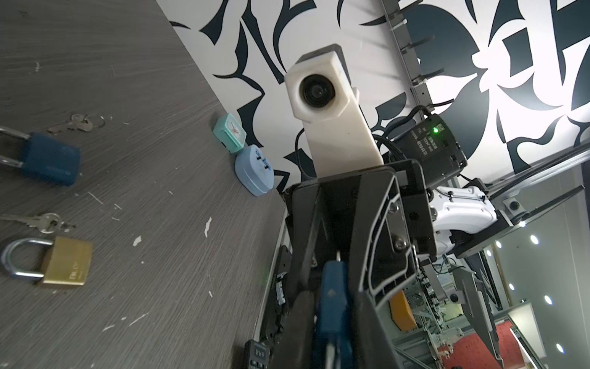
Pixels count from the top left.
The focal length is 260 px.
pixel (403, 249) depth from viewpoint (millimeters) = 149
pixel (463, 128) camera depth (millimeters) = 636
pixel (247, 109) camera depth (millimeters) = 684
